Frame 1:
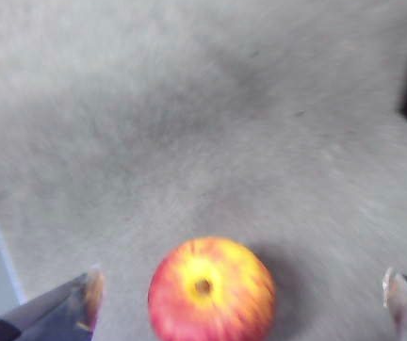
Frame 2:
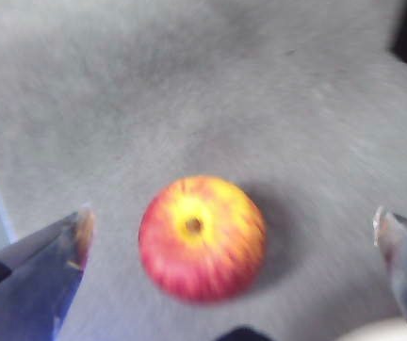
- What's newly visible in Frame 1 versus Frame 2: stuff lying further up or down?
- Up.
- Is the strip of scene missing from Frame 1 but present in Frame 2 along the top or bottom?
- Bottom.
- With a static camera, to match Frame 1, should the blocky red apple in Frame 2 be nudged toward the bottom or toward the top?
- Toward the bottom.
